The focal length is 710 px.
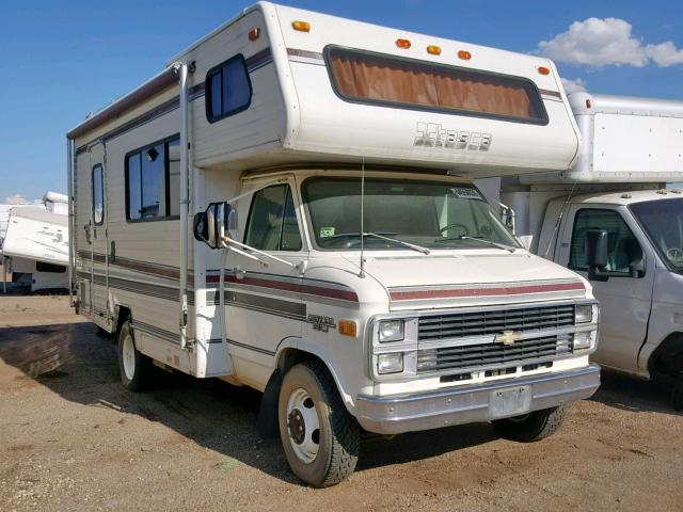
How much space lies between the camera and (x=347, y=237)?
5.17 metres

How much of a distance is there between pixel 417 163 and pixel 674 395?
3.42m

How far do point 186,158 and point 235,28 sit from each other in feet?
4.06

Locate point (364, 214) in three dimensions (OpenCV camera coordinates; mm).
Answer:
(173, -310, 5363)

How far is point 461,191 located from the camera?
6.05 meters

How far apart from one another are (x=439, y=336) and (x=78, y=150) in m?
6.65

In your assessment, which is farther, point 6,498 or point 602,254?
point 602,254

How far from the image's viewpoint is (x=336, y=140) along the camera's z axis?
4.88 metres

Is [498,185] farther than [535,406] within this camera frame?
Yes

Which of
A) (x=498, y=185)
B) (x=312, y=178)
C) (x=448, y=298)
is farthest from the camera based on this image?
(x=498, y=185)

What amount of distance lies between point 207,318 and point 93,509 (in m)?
1.84

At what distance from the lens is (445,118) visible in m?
5.39

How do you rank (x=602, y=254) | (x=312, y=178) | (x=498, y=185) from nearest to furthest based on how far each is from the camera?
(x=312, y=178)
(x=602, y=254)
(x=498, y=185)

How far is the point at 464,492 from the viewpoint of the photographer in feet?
15.6

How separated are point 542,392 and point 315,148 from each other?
229 cm

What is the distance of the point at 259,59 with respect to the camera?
5.04 m

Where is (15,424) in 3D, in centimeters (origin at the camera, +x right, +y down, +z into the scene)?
(-302, 156, 660)

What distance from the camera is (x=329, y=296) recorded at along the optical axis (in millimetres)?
4621

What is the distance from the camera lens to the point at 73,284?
31.9 ft

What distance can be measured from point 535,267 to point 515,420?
1.38 meters

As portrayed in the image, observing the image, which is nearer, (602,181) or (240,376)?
(240,376)

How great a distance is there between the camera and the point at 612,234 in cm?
704

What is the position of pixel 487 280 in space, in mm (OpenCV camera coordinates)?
(984, 162, 4809)
